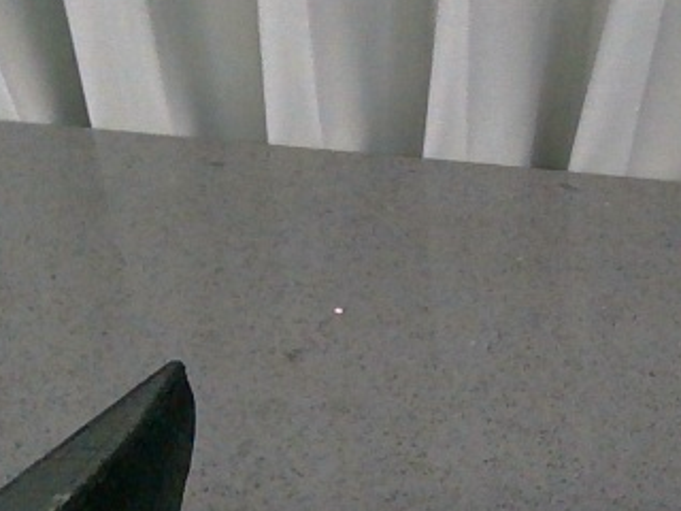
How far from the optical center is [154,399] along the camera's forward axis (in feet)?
0.306

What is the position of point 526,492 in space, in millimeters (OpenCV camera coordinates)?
(91, 115, 409)

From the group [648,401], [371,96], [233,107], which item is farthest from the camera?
[233,107]

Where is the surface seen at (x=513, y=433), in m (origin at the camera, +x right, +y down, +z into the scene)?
(0.091, 0.093, 0.441)

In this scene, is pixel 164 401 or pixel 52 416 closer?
pixel 164 401

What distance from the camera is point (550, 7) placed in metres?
0.591

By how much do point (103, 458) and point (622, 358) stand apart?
0.442m

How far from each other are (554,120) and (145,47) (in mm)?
332

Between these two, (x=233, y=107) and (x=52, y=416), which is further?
(x=233, y=107)

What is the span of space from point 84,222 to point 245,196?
0.383 ft

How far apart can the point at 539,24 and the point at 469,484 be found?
0.338 metres

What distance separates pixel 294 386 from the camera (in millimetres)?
484

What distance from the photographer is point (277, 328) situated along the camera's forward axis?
1.734 ft

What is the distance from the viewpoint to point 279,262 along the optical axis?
589 mm

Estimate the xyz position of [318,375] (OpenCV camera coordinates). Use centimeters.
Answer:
(-1.1, 6.8, 49.1)

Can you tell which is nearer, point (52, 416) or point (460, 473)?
point (460, 473)

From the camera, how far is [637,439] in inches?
16.96

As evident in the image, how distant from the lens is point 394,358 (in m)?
0.498

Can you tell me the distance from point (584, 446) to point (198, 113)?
0.465 metres

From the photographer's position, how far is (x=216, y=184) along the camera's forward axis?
0.689 m

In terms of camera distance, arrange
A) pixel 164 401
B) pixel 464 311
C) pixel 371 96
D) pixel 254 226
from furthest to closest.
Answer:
pixel 371 96 → pixel 254 226 → pixel 464 311 → pixel 164 401

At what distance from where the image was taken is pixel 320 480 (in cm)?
42.7

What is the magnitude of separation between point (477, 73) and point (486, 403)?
0.267m
